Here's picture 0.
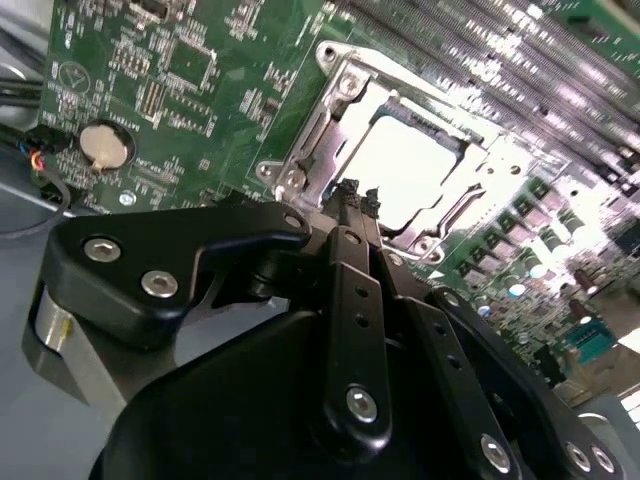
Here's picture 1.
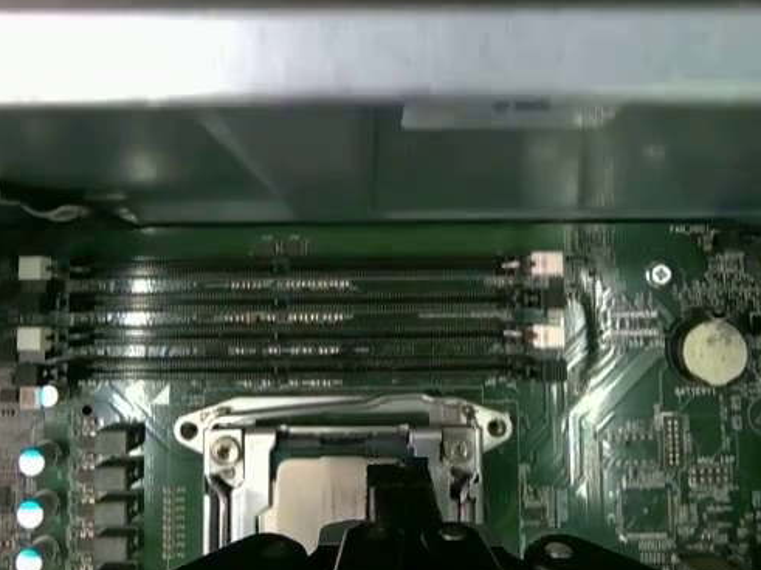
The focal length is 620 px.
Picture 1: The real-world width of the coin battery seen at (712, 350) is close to 24 millimeters.
